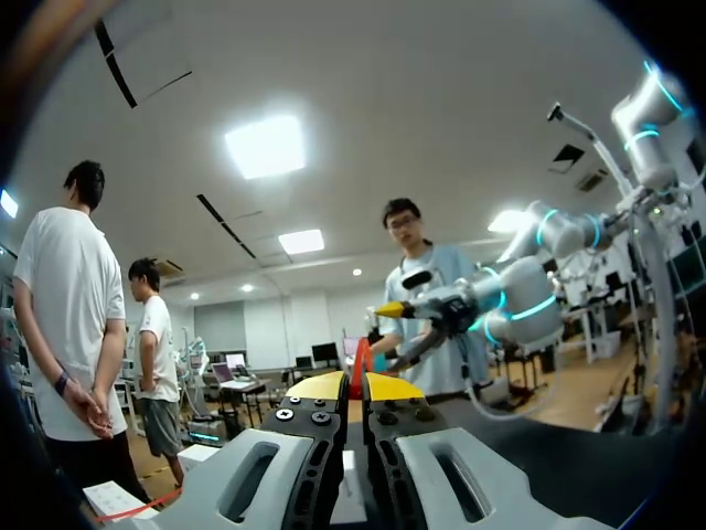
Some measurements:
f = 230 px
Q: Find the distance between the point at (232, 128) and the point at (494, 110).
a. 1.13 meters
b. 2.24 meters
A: b.
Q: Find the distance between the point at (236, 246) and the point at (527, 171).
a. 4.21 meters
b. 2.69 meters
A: a.
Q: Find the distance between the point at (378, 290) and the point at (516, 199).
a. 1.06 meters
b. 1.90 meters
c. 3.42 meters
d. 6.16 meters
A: c.
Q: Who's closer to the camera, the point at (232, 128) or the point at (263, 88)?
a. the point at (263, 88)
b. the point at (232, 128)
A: a.
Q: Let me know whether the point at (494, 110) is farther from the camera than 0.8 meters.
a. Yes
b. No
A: a.
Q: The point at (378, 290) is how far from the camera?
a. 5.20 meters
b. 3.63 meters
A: a.
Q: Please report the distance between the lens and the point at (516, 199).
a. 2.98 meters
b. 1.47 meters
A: a.
